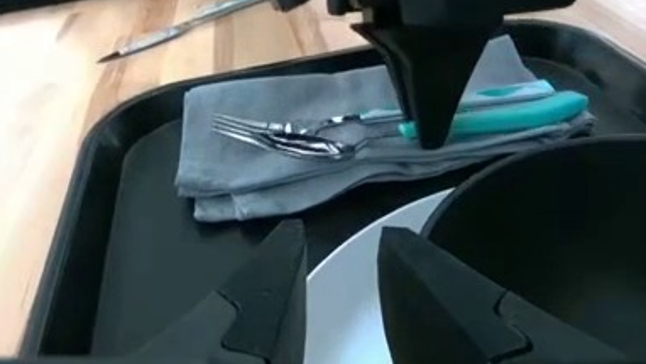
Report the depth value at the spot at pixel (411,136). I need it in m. 0.313
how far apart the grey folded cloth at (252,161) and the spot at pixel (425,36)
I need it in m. 0.119
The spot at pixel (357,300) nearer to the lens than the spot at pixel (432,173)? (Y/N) Y.
